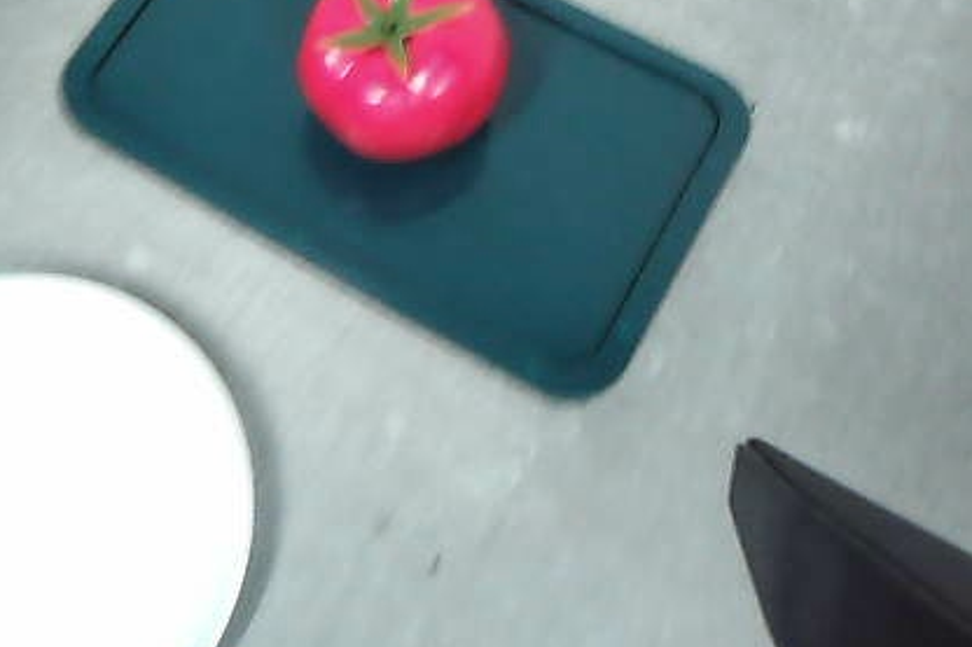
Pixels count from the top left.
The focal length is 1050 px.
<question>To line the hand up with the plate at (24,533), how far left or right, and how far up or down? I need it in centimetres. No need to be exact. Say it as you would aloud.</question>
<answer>twelve centimetres left; eighteen centimetres down</answer>
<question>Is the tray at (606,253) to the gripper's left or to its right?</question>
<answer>right</answer>
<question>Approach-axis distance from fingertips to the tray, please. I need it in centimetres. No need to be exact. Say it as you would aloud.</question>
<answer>twenty-nine centimetres</answer>
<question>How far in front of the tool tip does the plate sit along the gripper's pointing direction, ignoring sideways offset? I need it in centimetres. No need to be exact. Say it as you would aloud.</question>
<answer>twenty-two centimetres</answer>
